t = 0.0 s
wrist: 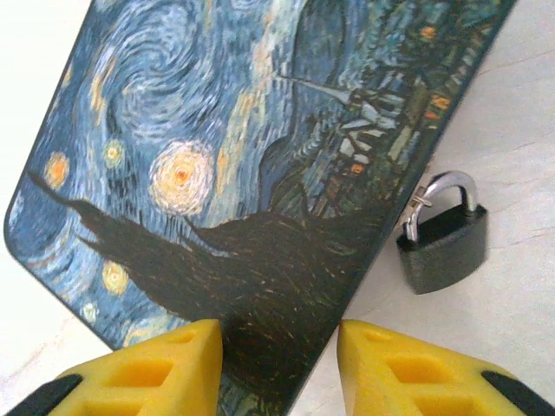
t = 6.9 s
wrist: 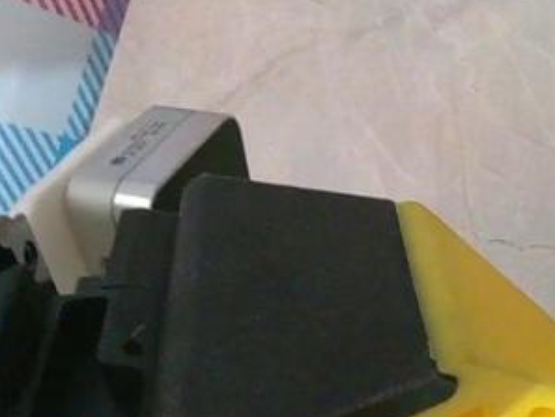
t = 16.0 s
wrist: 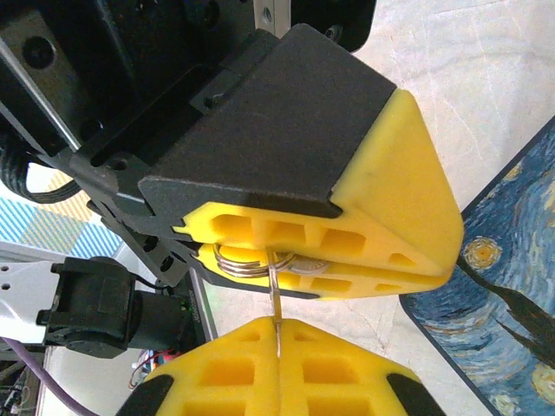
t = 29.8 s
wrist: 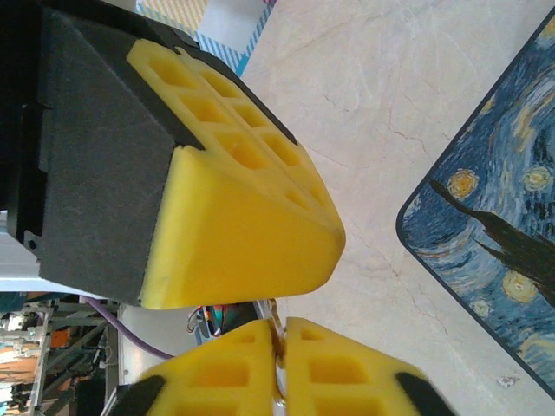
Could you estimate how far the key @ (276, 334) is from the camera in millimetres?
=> 80 millimeters
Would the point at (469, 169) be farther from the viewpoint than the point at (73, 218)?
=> yes
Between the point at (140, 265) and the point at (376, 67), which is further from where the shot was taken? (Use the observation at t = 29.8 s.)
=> the point at (376, 67)
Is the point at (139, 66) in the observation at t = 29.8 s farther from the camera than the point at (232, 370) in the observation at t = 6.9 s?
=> no
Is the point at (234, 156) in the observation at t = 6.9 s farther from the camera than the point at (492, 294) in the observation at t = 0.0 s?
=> yes
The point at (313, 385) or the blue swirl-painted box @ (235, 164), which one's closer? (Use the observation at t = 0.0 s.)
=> the blue swirl-painted box @ (235, 164)
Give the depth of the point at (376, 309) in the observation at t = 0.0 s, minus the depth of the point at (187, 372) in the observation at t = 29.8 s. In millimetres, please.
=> 88 millimeters
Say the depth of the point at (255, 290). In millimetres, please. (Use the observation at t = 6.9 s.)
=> 99 millimeters
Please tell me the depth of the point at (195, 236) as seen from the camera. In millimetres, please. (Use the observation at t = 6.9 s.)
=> 109 millimeters
